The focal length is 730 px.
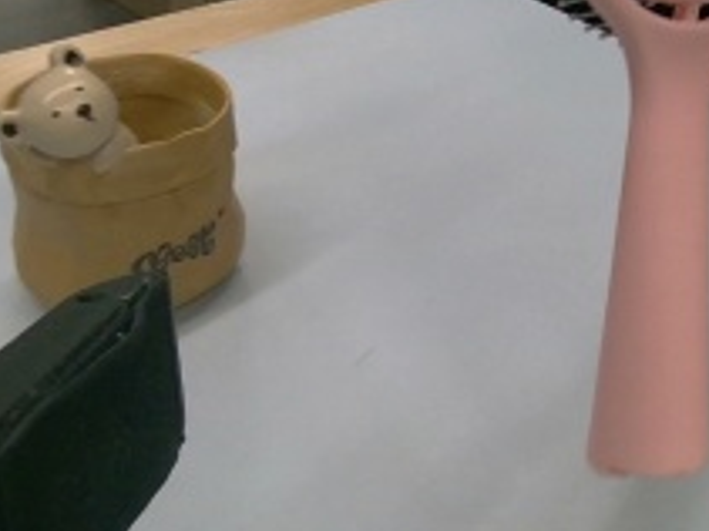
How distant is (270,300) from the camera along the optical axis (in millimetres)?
304

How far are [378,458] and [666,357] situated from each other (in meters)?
0.119

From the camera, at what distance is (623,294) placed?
16.6cm

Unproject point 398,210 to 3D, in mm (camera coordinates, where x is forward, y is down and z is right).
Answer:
(357, -27, 22)

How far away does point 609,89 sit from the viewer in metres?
0.473

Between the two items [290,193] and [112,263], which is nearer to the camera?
[112,263]

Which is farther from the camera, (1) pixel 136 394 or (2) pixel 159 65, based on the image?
(2) pixel 159 65

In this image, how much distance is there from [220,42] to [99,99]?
31.7 cm

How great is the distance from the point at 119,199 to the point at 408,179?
168 millimetres

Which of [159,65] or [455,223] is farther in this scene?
[455,223]

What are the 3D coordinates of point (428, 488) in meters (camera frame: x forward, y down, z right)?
(0.243, 0.075, 0.025)

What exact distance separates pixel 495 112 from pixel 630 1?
28.8cm

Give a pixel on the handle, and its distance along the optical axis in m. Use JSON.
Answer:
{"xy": [656, 310], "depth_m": 0.161}

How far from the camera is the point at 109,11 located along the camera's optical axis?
74.90 inches

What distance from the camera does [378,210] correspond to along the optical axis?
0.356 m

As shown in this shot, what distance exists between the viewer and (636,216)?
6.37 inches

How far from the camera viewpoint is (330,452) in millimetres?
252

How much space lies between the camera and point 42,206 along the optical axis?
25.5 cm
